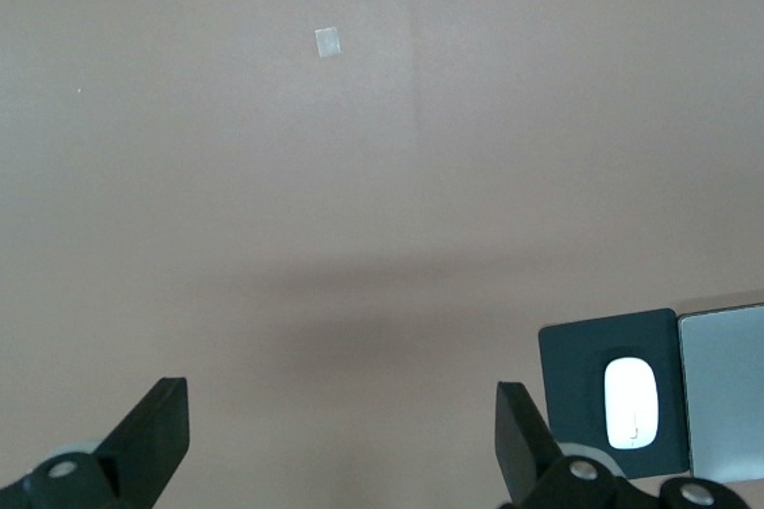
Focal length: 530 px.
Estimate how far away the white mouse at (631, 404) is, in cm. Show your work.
Real size ≈ 11.0 cm
Opposite edges: (631, 358), (631, 448)
Apparent size = 448 − 358 = 90 px
Depth = focal length × real size ÷ apparent size = 530 × 11.0 ÷ 90 = 64.8 cm
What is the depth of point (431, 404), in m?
0.623
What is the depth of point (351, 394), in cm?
62.3
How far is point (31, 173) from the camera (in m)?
0.600
